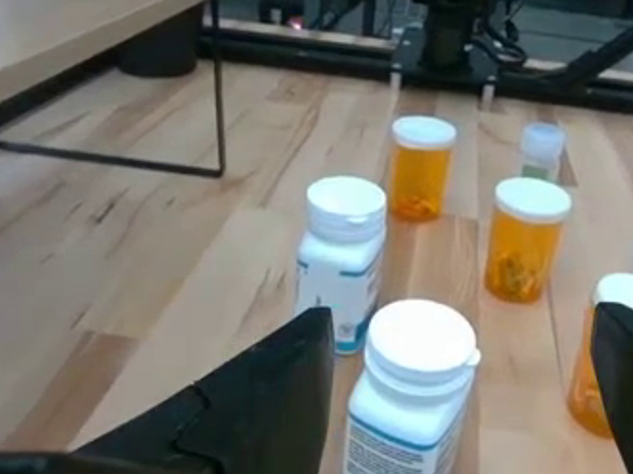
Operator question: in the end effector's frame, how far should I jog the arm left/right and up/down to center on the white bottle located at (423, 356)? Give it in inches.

Left 0.2 inches, then down 2.3 inches

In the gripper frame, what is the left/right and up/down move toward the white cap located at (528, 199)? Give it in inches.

Right 2.4 inches, then down 2.1 inches

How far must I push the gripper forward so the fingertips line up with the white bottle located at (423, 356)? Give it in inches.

3.5 inches

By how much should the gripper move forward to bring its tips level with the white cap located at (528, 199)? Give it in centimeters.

24.8 centimeters

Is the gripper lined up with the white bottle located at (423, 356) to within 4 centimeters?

No

